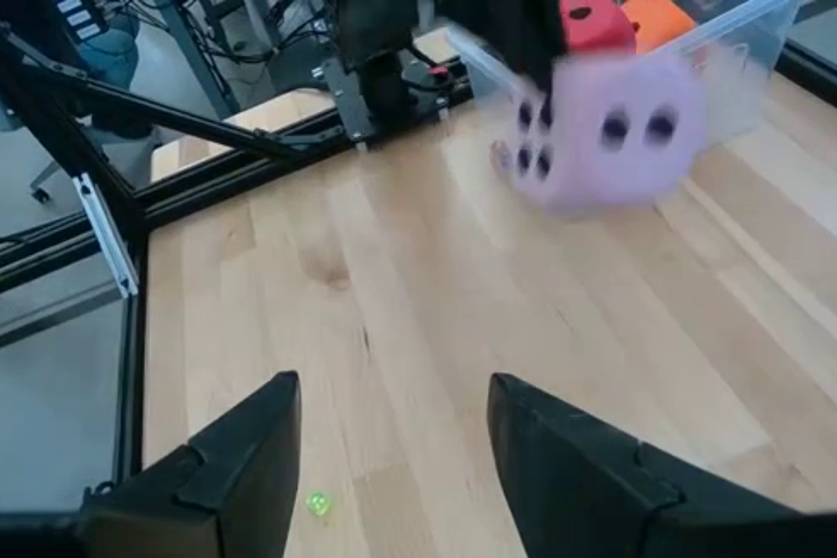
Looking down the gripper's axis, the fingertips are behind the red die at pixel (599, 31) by 36.0 cm.
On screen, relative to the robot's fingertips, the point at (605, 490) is lower.
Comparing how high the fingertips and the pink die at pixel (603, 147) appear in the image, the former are lower.
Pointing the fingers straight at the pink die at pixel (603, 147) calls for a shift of 13.9 cm to the right and 2.8 cm up.
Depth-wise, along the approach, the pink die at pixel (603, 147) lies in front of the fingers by 24.1 cm.
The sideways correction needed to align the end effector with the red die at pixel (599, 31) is 17.6 cm to the right.
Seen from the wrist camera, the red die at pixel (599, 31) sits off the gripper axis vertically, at 10.1 cm up.
